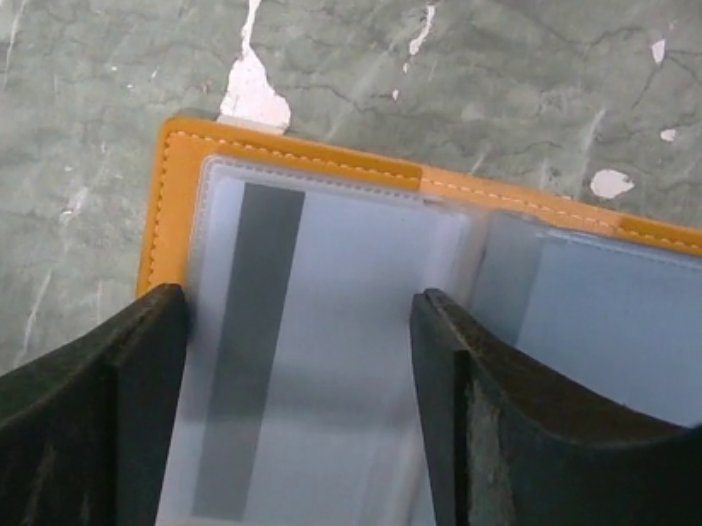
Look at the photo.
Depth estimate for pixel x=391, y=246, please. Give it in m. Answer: about 0.149 m
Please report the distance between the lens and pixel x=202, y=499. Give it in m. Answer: about 0.174 m
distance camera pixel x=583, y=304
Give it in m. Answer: about 0.149 m
